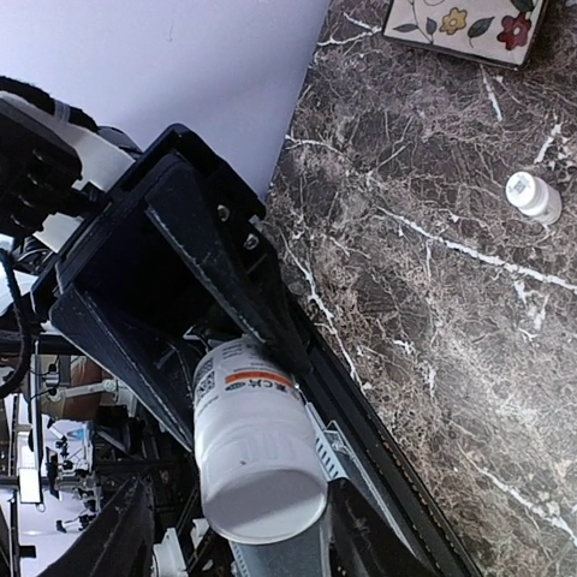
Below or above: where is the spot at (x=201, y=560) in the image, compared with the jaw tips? below
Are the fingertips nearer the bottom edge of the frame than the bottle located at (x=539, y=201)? yes
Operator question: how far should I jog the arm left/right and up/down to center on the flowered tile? right: 0.231 meters, up: 0.182 meters
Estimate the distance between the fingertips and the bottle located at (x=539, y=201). 0.272 meters
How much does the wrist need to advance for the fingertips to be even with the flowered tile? 0.287 meters
